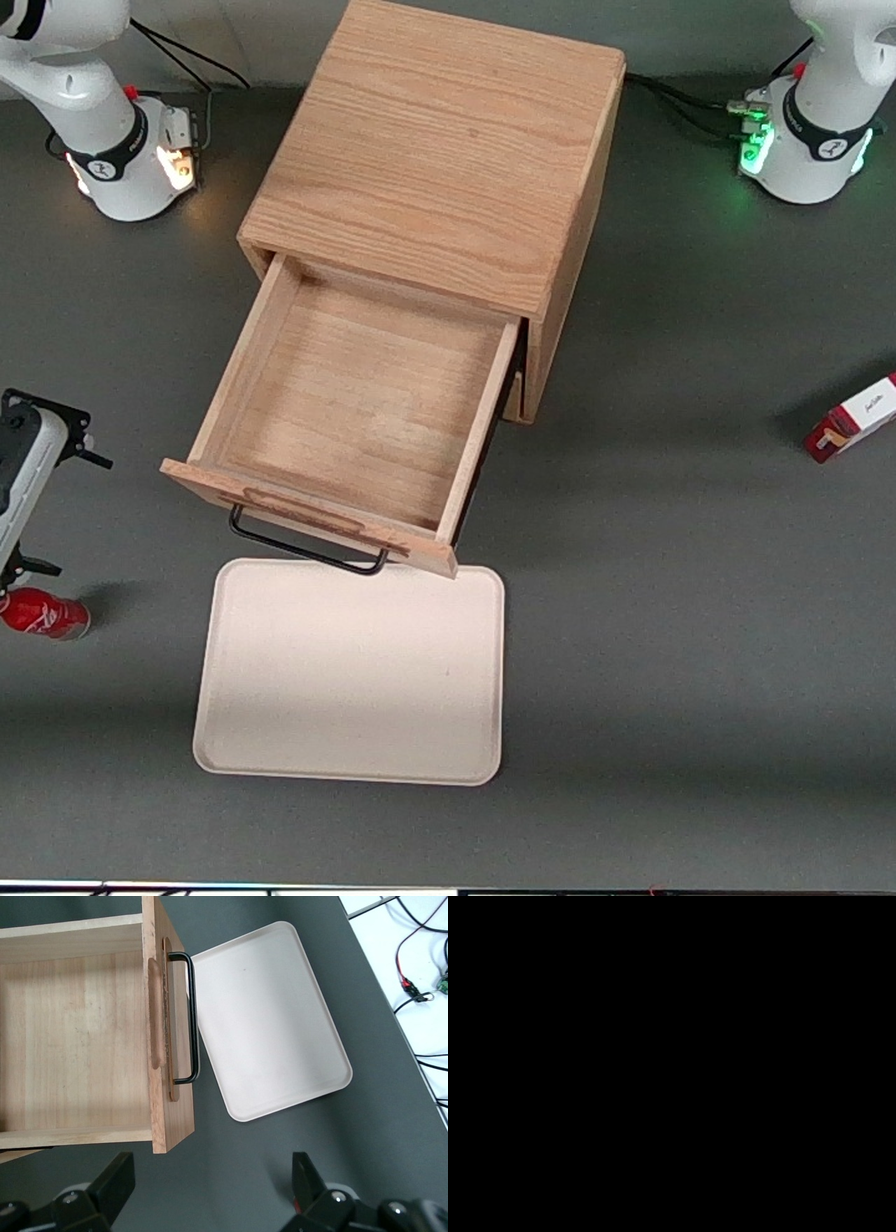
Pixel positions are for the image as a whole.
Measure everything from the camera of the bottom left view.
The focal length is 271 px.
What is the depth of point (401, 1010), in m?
0.554
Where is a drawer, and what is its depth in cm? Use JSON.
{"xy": [77, 1036], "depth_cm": 40.9}
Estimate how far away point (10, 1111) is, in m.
0.408
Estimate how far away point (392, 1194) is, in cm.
52.6
